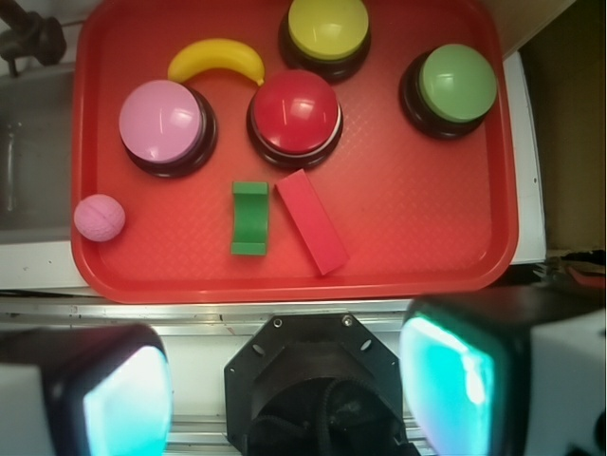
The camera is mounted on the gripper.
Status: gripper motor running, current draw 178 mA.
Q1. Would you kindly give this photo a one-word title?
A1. Buttons

Q2. So is the red button seen at (295, 110) further from the camera than 15 cm, would you say?
A2. Yep

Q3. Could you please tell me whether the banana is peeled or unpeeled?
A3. The banana is unpeeled.

Q4. What distance separates the surface at (288, 341) from the camera? Tell me briefly.
A4. Looks like 26.6 cm.

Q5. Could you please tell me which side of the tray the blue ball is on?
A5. The ball is actually pink, and it is on the left side of the tray.

Q6. Range to the green arch block seen at (250, 217)? Answer in a sentence.
A6. I'd estimate 27.1 cm.

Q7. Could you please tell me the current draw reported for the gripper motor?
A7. The reported current draw is 178 mA.

Q8. Estimate the distance that separates the red button seen at (295, 110) and the surface at (289, 154). Tell me briefly.
A8. 3.6 cm

